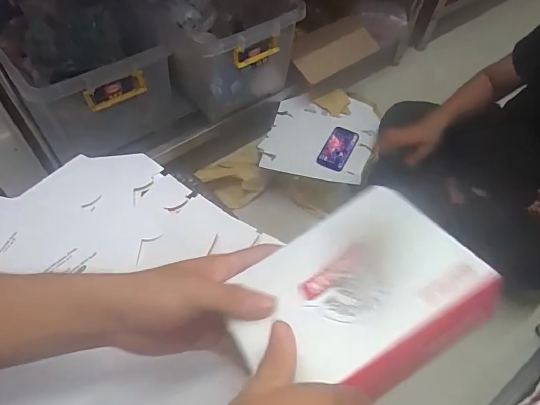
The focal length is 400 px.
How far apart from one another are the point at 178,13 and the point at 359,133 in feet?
2.02

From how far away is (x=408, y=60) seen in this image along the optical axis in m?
1.61

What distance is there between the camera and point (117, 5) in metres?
1.01

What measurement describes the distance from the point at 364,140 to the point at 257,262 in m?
0.95

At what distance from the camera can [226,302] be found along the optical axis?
297 millimetres

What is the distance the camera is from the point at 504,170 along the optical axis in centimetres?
110.5

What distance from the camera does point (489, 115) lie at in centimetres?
106.7

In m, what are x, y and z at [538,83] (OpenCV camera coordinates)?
(0.667, -0.297, 0.973)

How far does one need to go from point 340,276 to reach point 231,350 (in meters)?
0.13

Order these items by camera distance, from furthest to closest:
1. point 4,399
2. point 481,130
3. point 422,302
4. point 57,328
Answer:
point 481,130 → point 4,399 → point 57,328 → point 422,302

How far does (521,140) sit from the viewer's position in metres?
1.04

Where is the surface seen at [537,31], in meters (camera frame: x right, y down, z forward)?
(0.656, -0.419, 0.963)

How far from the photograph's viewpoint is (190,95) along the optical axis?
3.602 feet

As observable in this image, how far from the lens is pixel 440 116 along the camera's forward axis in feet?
3.58

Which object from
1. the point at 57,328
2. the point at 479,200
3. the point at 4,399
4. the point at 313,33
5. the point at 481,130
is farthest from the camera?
the point at 313,33

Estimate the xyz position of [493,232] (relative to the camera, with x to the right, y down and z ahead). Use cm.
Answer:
(70.2, 9.4, 123.6)

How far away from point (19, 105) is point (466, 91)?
1062 mm

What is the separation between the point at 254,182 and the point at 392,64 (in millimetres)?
882

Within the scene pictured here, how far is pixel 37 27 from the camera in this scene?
3.136 feet

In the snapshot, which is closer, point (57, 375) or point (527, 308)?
point (57, 375)

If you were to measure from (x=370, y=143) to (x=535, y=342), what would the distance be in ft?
2.29

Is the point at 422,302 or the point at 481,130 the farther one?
the point at 481,130

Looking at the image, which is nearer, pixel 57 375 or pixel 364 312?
pixel 364 312
